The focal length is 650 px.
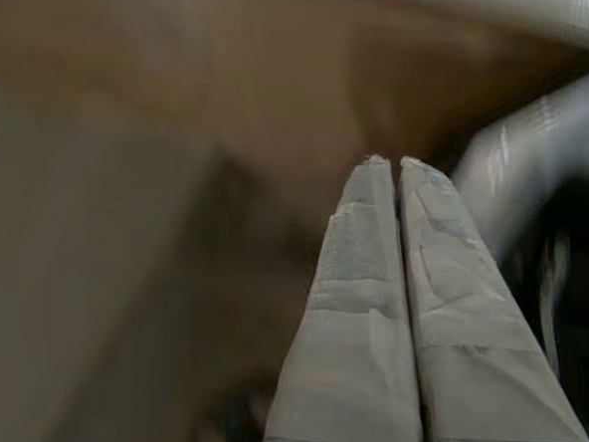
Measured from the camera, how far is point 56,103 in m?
0.943

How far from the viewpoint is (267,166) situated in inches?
37.45

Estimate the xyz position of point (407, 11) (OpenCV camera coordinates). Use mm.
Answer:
(145, -269, 823)

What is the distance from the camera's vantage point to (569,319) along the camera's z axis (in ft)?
2.391

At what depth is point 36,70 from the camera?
92.9 cm

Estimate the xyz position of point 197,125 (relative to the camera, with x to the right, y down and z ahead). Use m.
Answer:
(-0.137, -0.136, 0.936)

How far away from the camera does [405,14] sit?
0.825 meters

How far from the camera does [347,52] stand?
2.816 ft

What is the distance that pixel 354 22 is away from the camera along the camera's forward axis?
2.752ft

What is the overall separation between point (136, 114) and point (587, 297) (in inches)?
25.31

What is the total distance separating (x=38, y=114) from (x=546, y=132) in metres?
0.697

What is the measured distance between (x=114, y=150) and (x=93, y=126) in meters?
0.046

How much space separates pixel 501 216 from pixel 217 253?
0.495m

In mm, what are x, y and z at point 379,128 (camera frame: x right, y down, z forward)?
(119, -129, 902)

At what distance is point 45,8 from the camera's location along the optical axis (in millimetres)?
887

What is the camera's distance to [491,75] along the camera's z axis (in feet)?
2.780

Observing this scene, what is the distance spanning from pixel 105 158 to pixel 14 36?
20.5cm
